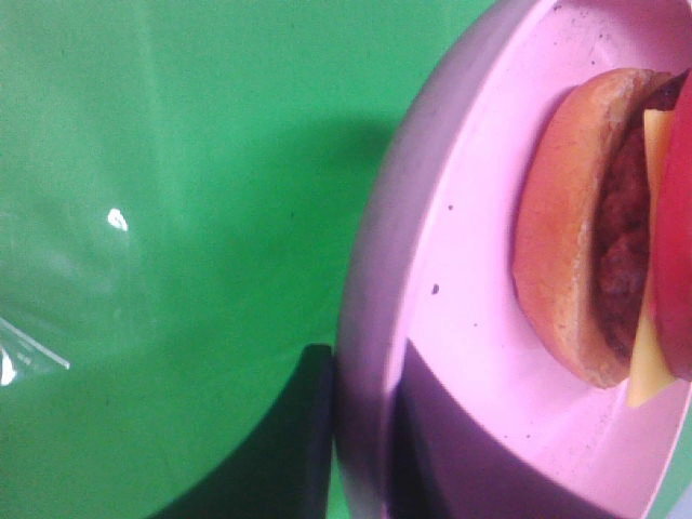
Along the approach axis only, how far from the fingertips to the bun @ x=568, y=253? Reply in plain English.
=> The axial distance from the jaws to the bun @ x=568, y=253 is 3.8 centimeters.
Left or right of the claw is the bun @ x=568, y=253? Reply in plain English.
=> With respect to the fingers, the bun @ x=568, y=253 is located on the right.
